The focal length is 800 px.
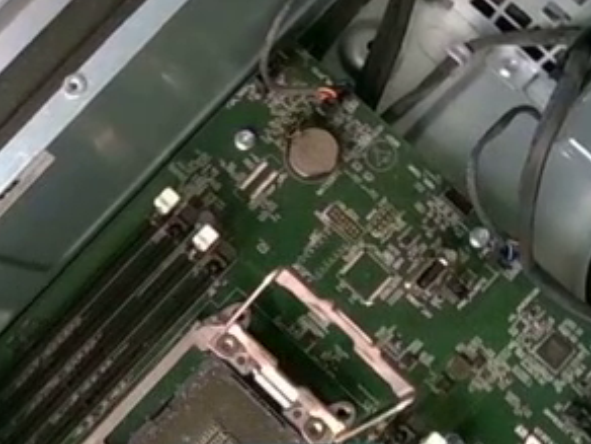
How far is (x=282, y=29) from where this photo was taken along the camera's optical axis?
1.033 feet

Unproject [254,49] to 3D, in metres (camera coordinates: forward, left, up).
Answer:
(0.306, 0.016, 0.065)

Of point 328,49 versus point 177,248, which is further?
point 328,49

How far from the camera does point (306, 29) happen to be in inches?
13.43

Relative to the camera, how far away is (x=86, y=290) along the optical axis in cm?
31.1

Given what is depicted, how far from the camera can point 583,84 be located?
261 mm

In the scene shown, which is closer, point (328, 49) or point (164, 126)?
point (164, 126)

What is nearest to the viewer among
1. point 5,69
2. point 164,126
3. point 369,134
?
point 5,69

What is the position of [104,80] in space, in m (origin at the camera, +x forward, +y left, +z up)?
(0.175, 0.042, 0.031)

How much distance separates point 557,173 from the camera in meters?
0.34

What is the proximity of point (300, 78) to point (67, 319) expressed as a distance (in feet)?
0.44

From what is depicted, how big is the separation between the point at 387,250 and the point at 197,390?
0.306 feet

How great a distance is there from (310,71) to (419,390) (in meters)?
0.13

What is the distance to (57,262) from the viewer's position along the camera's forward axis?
307mm

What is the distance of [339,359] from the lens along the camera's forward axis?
1.039 ft

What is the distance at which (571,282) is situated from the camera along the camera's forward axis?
33.4 centimetres

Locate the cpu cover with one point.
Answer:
(332,343)

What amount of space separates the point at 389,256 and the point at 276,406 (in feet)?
0.24
